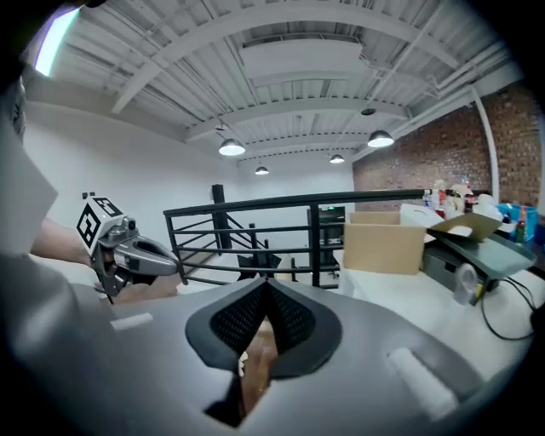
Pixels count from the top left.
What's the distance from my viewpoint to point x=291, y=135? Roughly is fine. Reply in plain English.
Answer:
About 3.9 m from the camera.
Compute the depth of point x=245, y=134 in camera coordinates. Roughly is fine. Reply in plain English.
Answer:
Roughly 3.5 m.
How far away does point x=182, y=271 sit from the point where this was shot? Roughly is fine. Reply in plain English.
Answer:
Approximately 1.2 m.
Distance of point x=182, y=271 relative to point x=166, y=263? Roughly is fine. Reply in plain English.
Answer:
The distance is about 1.5 m.
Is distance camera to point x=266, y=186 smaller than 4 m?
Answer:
no
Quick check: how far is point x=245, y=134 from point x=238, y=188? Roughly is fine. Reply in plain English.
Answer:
roughly 2.8 m
